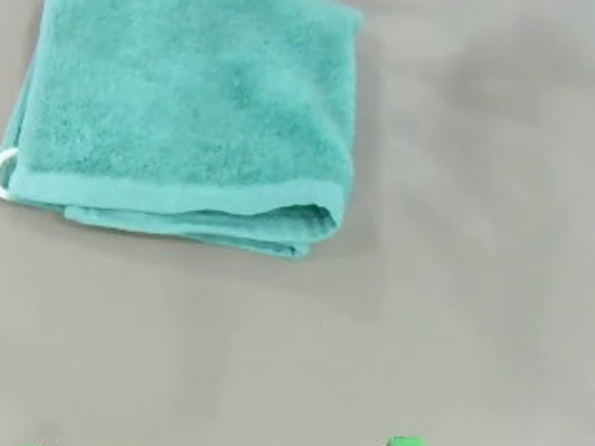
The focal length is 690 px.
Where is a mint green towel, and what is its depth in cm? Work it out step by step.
Position in the image: (188, 104)
Edges: (25, 78), (352, 131)
Size in pixels = sqrt((352 - 25)^2 + (131 - 78)^2) = 331 px
Real size ≈ 19.5 cm
Distance = focal length * real size / size in pixels = 690 * 19.5 / 331 = 40.6 cm
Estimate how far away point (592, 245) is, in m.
0.412
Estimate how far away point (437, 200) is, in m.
0.409
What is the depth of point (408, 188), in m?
0.410
